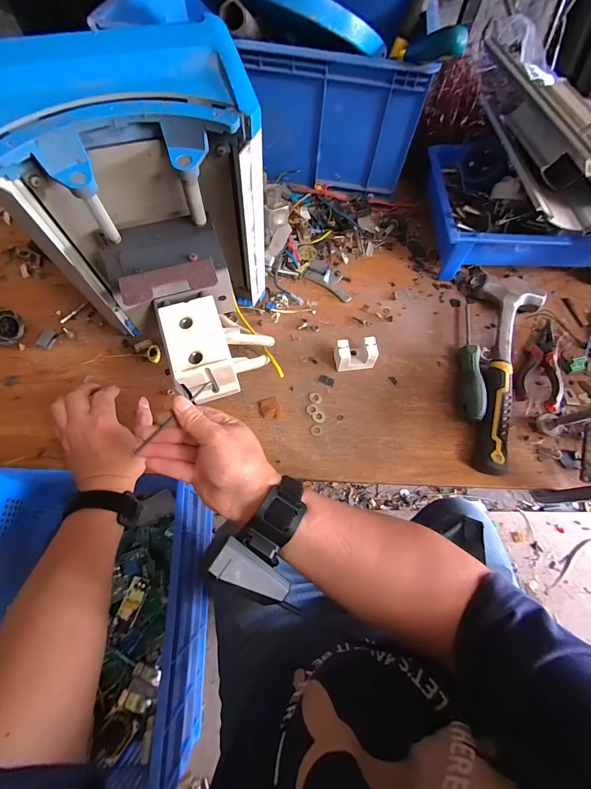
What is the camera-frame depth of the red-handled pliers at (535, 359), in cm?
45.6
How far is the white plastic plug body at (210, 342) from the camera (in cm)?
33.9
